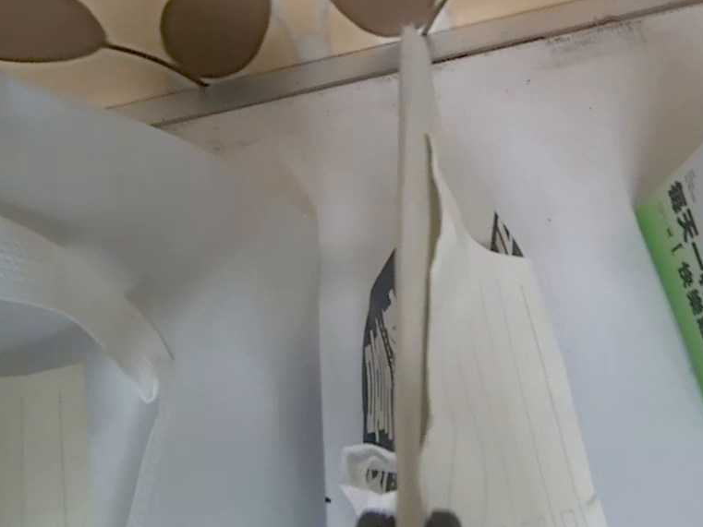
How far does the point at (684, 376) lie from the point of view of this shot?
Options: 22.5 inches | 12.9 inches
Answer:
12.9 inches
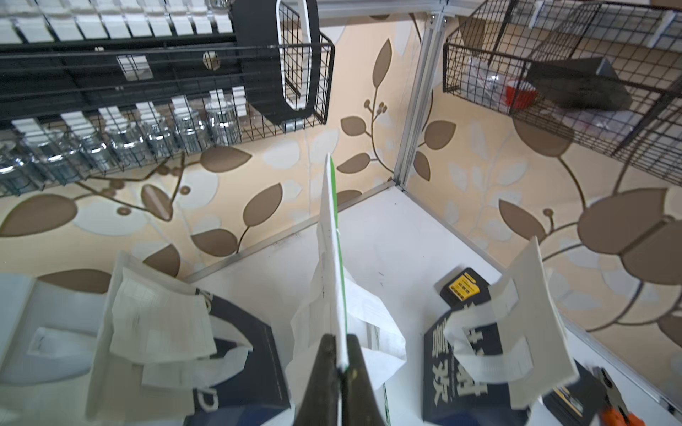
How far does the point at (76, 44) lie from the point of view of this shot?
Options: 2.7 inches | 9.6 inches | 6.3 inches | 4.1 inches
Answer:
6.3 inches
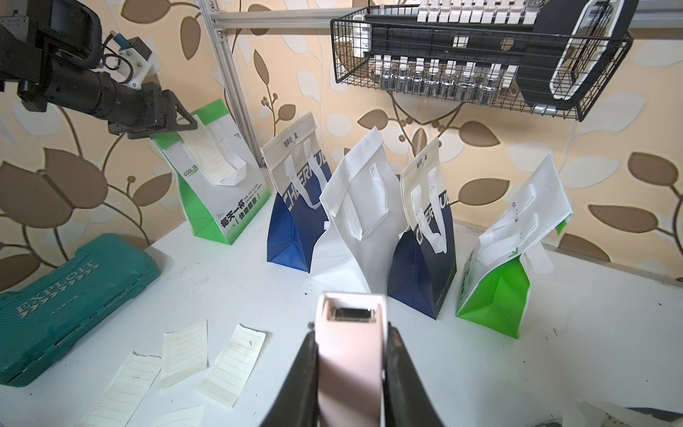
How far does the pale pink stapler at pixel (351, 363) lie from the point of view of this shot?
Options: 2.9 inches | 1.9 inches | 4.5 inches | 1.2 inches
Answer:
2.9 inches
